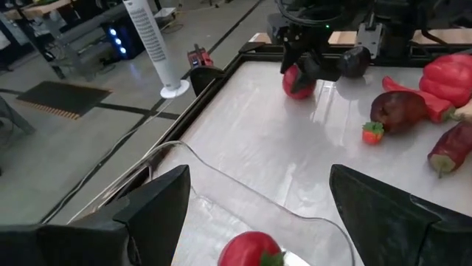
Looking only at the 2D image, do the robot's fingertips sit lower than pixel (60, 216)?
no

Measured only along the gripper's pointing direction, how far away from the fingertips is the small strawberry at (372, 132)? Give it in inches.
9.7

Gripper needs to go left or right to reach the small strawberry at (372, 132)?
right

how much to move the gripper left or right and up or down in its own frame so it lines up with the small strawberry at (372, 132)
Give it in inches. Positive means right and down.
7.6, 2.5

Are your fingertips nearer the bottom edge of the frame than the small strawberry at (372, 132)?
yes

